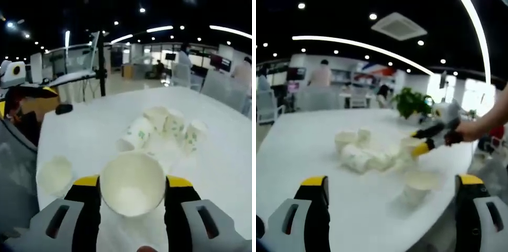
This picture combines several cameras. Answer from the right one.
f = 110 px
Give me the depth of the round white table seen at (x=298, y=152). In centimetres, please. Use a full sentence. The depth of the round white table seen at (x=298, y=152) is 35.0 centimetres.
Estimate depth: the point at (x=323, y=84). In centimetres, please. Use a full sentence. From where the picture was taken, the point at (x=323, y=84) is about 207.3 centimetres away.
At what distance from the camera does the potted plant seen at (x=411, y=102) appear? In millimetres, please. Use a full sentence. The depth of the potted plant seen at (x=411, y=102) is 794 millimetres.
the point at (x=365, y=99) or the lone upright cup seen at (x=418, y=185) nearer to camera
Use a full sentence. Depth-wise, of the point at (x=365, y=99) and the lone upright cup seen at (x=418, y=185), the nearer is the lone upright cup seen at (x=418, y=185).
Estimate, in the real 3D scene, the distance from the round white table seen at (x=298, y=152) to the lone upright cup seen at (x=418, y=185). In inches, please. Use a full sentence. Between the round white table seen at (x=298, y=152) and the lone upright cup seen at (x=418, y=185), the distance is 17.3 inches.
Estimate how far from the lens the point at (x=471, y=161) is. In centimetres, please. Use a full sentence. Seen from the camera, the point at (x=471, y=161) lies at a depth of 42.7 centimetres.
